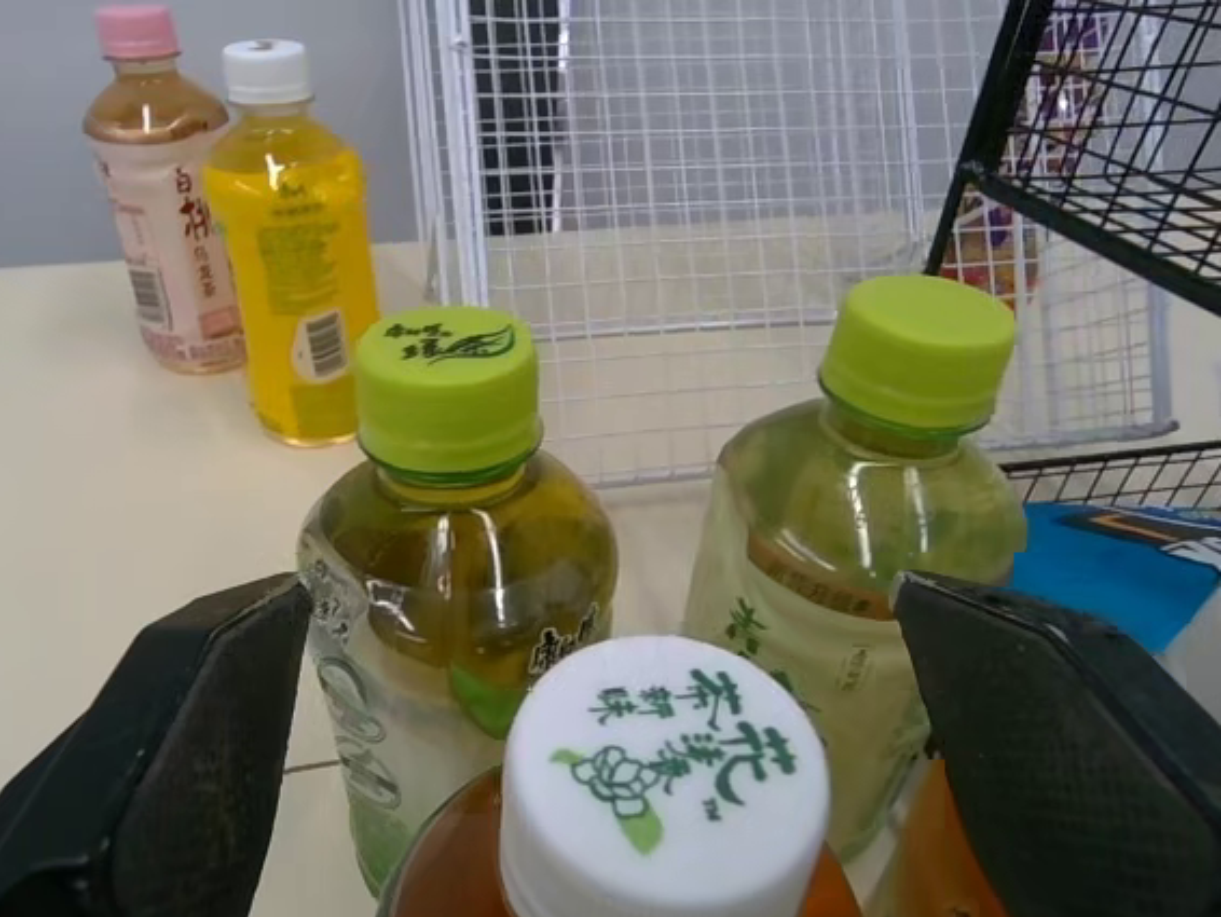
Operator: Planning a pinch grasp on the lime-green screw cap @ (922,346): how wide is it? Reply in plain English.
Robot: Approximately 3cm.
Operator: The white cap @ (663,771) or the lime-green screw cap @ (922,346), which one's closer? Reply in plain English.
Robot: Pretty sure it's the white cap.
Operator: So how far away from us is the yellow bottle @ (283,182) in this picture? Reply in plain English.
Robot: I'd estimate 31cm.
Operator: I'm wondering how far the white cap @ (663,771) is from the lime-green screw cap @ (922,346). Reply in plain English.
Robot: Roughly 10cm in a straight line.
